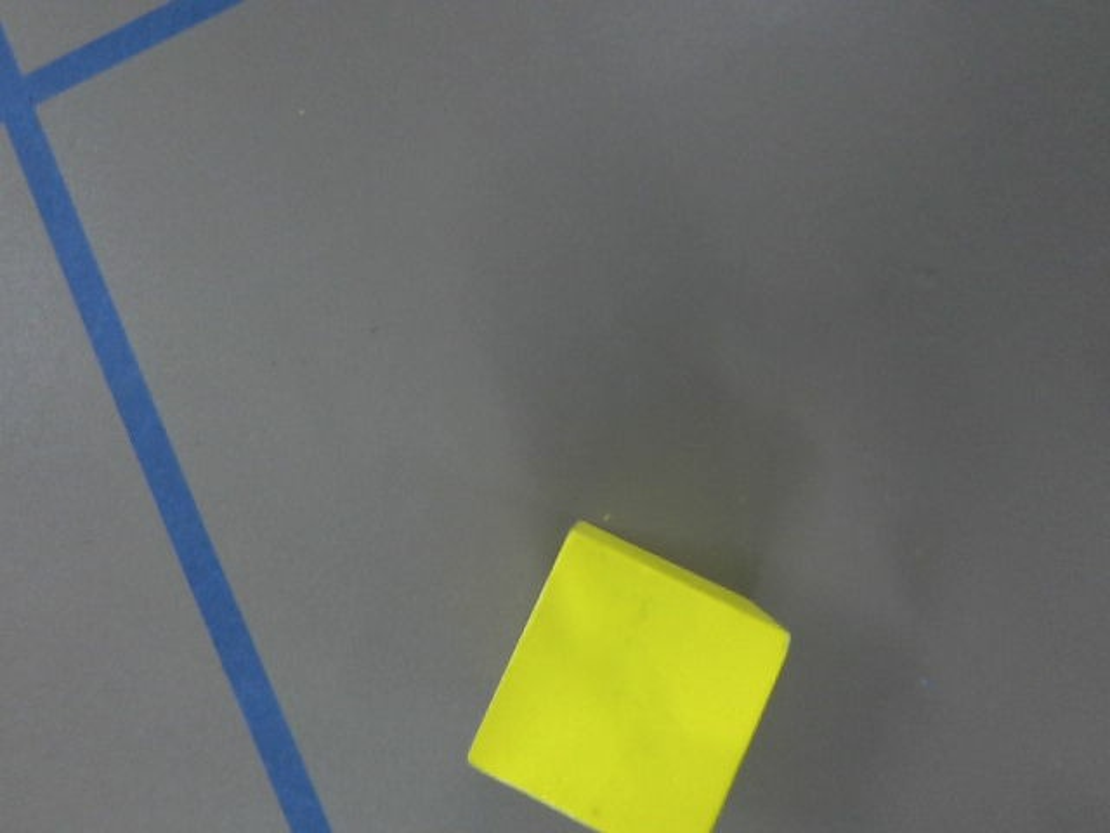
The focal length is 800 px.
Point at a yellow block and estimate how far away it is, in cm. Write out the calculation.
Location: (621, 715)
Endpoints: (519, 643), (746, 748)
Apparent size = √((746 − 519)² + (748 − 643)²) = 250 px
Physical size ≈ 5.3 cm
Depth = focal length × physical size / apparent size = 800 × 5.3 / 250 = 17.0 cm
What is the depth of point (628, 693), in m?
0.176
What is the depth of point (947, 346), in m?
0.213
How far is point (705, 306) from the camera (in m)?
0.219
